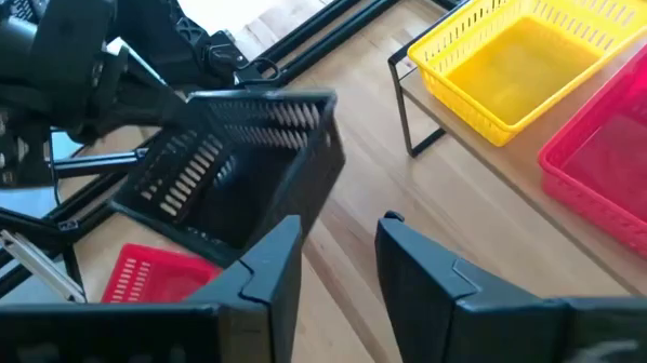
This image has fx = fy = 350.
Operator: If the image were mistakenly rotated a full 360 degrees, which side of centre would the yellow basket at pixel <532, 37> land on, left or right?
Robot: Right.
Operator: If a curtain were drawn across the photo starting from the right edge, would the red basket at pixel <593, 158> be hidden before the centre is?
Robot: Yes.
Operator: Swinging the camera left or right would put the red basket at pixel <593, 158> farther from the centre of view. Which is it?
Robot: Left.
